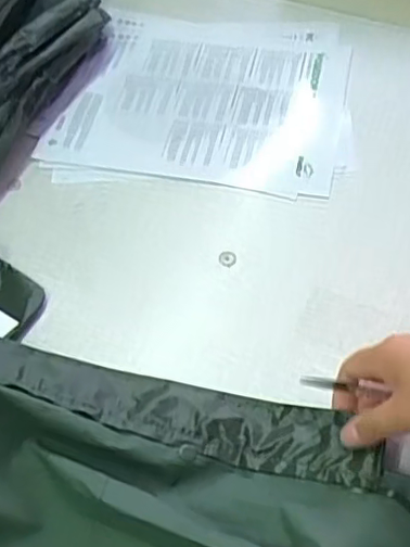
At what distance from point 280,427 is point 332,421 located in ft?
0.121

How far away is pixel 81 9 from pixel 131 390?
39.6 centimetres

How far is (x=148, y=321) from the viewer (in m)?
0.516

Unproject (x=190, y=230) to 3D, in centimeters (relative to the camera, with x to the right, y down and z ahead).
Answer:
(-1.2, -3.8, 55.9)

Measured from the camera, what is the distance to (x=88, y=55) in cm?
68.9

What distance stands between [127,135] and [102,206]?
0.292ft

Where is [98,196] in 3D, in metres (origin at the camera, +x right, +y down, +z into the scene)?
(-0.097, -0.070, 0.589)

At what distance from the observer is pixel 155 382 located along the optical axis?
486mm

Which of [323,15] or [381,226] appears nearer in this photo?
[381,226]

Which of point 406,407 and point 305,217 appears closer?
point 406,407

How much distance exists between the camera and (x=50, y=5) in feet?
2.090

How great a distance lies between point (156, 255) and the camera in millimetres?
555

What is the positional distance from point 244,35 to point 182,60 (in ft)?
0.236

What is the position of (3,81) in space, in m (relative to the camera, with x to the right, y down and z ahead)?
(-0.183, -0.175, 0.591)

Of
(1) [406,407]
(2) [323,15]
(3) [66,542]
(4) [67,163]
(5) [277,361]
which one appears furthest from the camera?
(2) [323,15]

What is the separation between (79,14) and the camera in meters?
0.647

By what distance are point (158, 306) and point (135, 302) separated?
0.81 inches

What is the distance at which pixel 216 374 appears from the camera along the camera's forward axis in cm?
48.4

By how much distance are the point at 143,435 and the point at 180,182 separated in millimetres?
240

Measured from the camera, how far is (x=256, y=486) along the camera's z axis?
1.412 feet

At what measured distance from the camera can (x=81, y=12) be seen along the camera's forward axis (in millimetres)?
648

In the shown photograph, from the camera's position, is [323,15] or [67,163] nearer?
[67,163]

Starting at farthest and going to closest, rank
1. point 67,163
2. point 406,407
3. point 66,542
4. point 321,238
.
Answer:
point 67,163 → point 321,238 → point 66,542 → point 406,407
